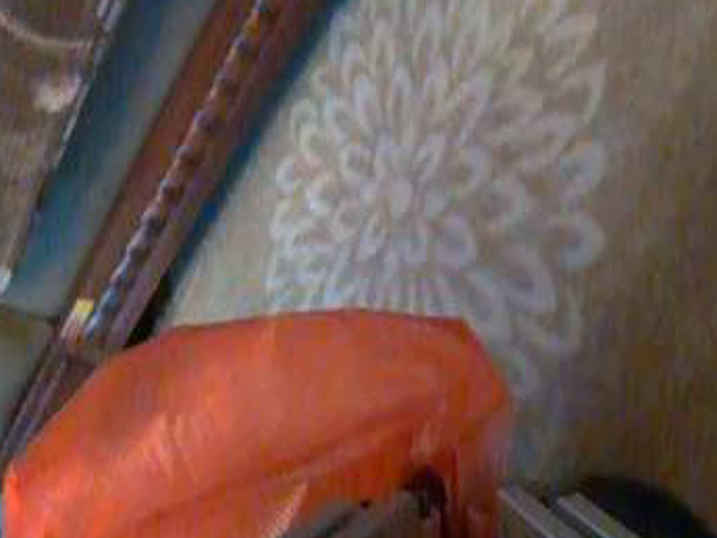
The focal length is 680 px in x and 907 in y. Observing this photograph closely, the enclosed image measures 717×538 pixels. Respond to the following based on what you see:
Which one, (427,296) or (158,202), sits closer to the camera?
(427,296)

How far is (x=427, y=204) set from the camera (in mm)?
636

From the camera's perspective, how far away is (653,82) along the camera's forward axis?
484mm

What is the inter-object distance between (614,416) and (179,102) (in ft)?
1.60

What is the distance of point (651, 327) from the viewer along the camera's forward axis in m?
0.46

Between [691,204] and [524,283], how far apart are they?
138 mm

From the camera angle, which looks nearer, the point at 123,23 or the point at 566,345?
the point at 566,345

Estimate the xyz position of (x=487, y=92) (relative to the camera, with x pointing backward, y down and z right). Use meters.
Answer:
(-0.600, -0.119, 0.117)

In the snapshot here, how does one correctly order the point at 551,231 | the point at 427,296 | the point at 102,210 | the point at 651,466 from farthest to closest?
1. the point at 102,210
2. the point at 427,296
3. the point at 551,231
4. the point at 651,466

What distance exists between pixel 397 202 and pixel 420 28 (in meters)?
0.14

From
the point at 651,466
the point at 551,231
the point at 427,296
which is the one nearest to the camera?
the point at 651,466

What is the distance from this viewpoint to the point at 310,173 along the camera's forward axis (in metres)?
0.78

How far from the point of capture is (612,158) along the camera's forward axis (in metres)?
0.50

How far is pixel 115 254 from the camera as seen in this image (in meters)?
0.80

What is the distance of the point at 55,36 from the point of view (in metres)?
0.54

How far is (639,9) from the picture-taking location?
0.50 meters

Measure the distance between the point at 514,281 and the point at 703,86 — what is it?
0.18 m

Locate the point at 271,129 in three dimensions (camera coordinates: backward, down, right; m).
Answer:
(-0.846, -0.129, -0.106)

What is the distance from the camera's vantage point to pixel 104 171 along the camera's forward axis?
739 millimetres

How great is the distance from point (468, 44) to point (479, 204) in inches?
4.72

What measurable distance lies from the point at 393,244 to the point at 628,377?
0.26 meters

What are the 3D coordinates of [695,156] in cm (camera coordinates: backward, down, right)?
(-45.3, -5.8, 23.4)

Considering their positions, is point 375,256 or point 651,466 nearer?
point 651,466
